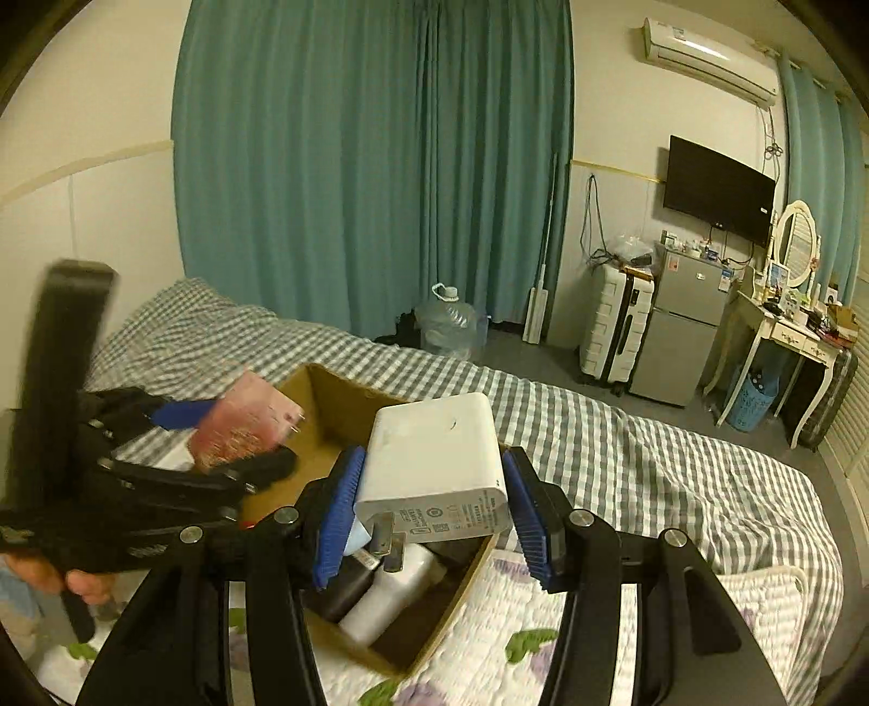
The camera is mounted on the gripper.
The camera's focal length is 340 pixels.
Input: If the gripper ignored the item closer to the image's top edge, which of the white bottle near (394, 592) or the white power adapter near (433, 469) would it pick?
Output: the white bottle
Input: Compared with the white power adapter, is the small fridge near (692, 288) the object that calls for a narrower grip from the robot hand?
Output: no
Input: Comparing closeness to the camera, which of these claims is accurate: the white bottle near (394, 592) is nearer or the white power adapter is nearer?
Output: the white power adapter is nearer
Input: Sorting the white power adapter and the white bottle near (394, 592) by pixel row counted from the top, smallest first, which ends up first in the list: the white power adapter or the white bottle near (394, 592)?
Output: the white power adapter
Input: Suppose a cable pulls the white bottle near (394, 592) and the white power adapter toward the lens at the same speed. Does the white bottle near (394, 592) arrive first?
Output: no
